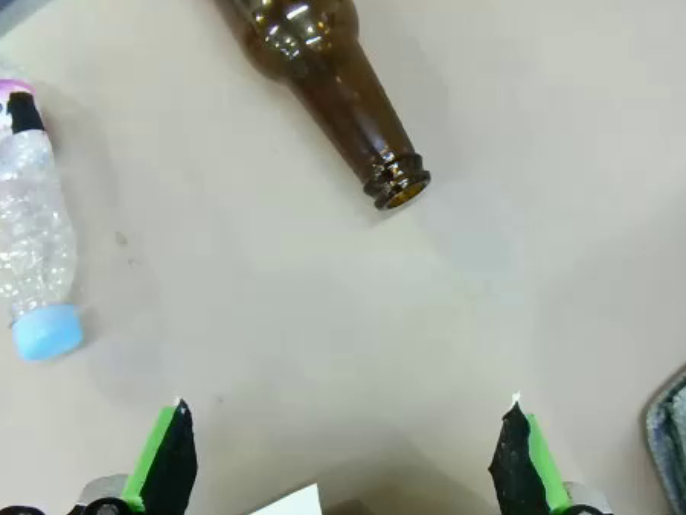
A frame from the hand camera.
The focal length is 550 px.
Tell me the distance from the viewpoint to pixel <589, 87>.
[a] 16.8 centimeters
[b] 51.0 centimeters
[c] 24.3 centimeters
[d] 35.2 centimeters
[c]
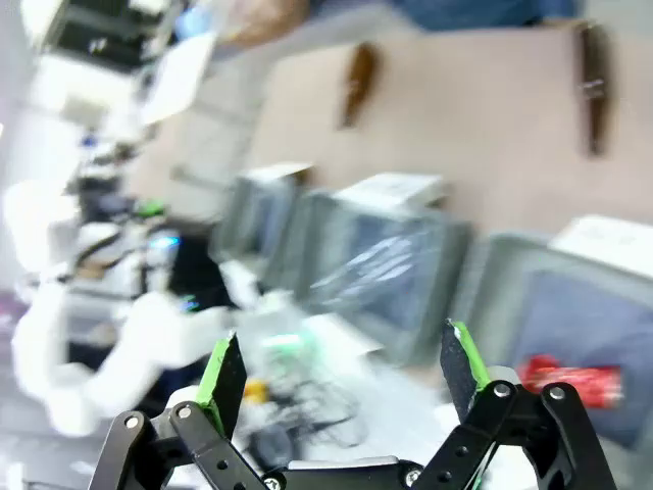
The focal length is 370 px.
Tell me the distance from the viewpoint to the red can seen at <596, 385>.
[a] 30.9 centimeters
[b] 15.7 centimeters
[a]
